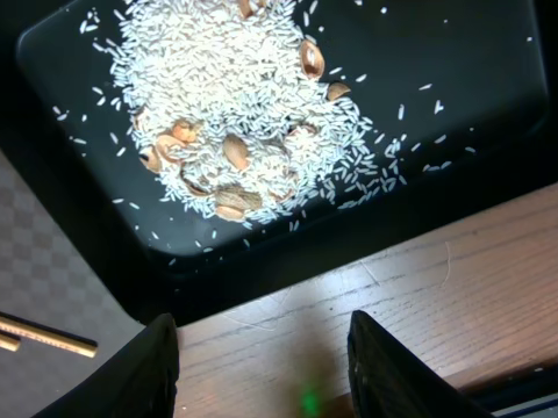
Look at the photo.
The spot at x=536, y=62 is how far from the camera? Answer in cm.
roughly 20.3 cm
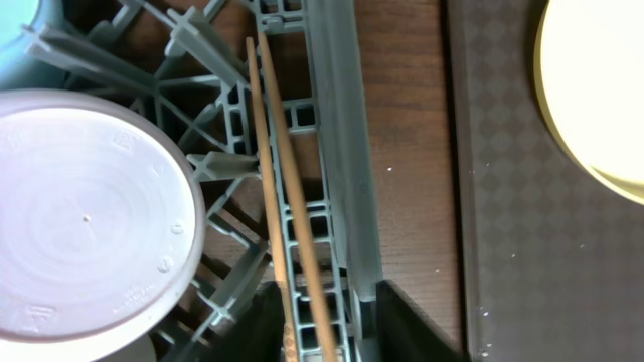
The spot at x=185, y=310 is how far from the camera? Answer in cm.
roughly 21.1 cm
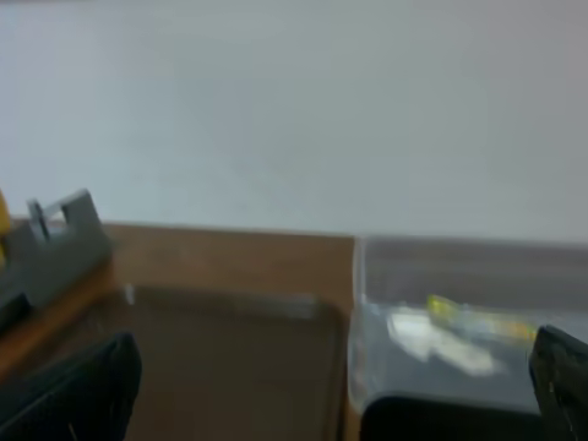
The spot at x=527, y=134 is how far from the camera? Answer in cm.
roughly 52.7 cm
